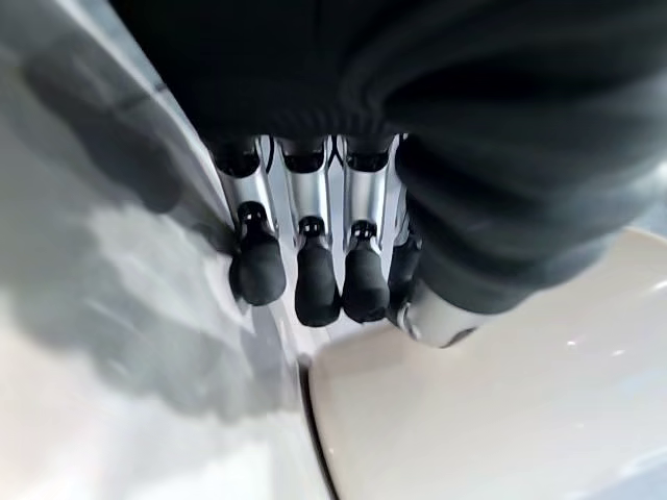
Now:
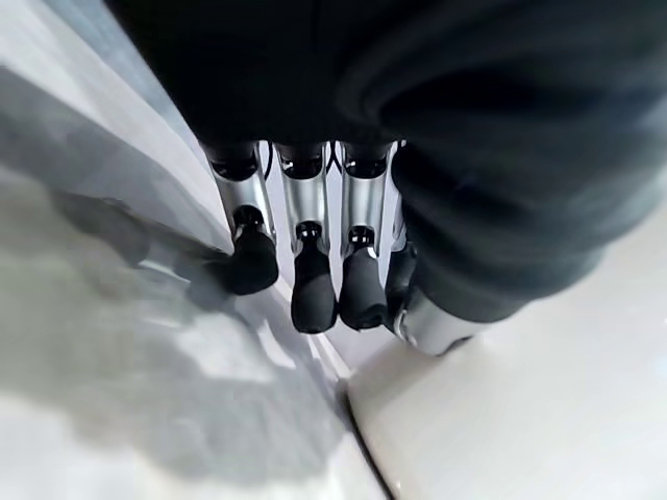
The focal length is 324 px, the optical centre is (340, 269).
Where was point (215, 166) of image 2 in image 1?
on the gripper
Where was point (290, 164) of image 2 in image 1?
on the gripper
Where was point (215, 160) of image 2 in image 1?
on the gripper
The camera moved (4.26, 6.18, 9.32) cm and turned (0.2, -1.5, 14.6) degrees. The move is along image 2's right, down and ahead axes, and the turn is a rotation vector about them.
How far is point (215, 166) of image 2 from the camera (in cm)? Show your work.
Same point in image 1: it moves with the camera, so can't triangulate
Estimated depth ~ 11.1 cm
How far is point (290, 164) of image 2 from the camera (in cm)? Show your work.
Same point in image 1: it moves with the camera, so can't triangulate
Estimated depth ~ 11.8 cm
